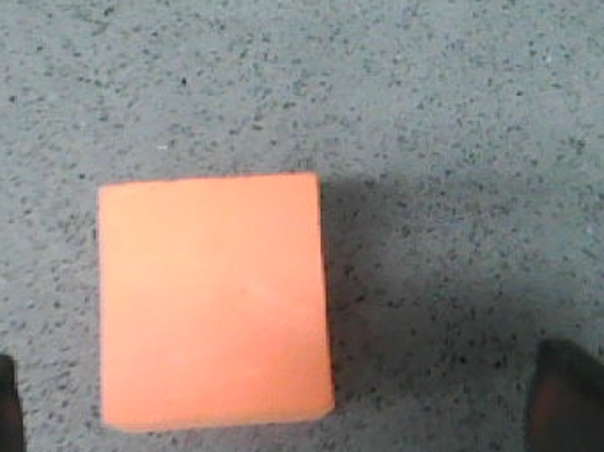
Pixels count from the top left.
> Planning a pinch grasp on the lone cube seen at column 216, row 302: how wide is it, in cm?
5.8 cm.
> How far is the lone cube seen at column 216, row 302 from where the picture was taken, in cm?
22.5 cm.
